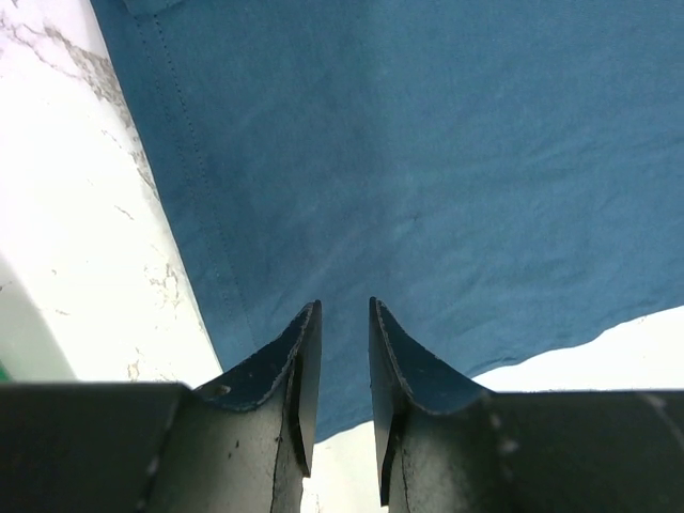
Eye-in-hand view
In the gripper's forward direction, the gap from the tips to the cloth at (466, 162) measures 0.07 meters.
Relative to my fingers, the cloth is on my right.
